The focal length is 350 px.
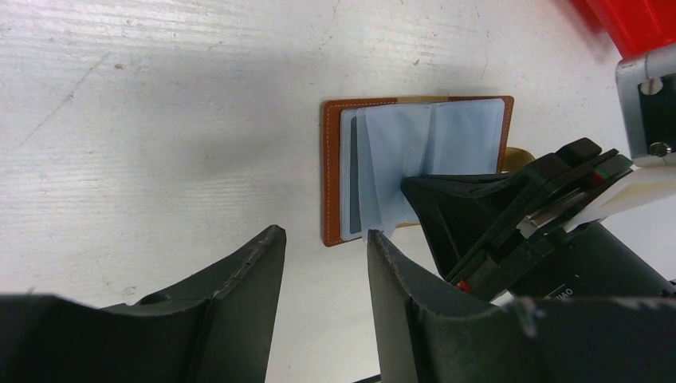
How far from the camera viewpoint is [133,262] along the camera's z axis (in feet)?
0.680

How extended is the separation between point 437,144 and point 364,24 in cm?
10.1

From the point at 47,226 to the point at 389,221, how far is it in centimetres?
21.6

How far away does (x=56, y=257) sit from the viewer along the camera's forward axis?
18.9 centimetres

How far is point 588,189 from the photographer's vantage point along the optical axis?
15.4 centimetres

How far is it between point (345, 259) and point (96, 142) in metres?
0.181

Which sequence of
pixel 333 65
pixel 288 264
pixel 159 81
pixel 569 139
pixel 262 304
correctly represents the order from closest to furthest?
pixel 262 304
pixel 159 81
pixel 333 65
pixel 288 264
pixel 569 139

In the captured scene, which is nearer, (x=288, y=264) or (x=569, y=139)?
(x=288, y=264)

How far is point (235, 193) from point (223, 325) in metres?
0.154

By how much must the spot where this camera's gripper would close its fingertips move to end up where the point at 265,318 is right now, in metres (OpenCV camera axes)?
(-0.018, 0.024, -0.035)

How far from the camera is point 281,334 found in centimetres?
27.3

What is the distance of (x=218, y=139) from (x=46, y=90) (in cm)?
8.2

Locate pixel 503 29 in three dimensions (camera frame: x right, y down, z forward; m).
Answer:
(0.128, -0.128, 0.262)

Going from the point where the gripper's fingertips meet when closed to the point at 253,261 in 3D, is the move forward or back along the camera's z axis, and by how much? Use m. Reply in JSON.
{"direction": "back", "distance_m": 0.048}

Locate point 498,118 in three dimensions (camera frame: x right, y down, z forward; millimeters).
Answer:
(133, -63, 281)

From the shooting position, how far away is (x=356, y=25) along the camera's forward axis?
0.704ft

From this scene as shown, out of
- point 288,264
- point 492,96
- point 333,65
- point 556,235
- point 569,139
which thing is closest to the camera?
point 556,235

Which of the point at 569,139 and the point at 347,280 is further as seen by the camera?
the point at 569,139

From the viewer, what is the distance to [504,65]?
10.84 inches

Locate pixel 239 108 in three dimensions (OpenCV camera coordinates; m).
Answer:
(-0.057, -0.052, 0.203)

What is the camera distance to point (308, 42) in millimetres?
206

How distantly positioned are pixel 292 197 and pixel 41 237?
14.1 centimetres

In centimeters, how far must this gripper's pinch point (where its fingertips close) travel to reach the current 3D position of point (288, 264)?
11.3

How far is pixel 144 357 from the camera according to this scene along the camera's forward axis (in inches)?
1.96

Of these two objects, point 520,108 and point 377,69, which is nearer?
point 377,69

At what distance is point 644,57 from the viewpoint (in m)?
0.115

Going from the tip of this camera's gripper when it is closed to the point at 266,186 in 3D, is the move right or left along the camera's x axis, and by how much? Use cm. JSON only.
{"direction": "left", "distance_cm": 4.0}
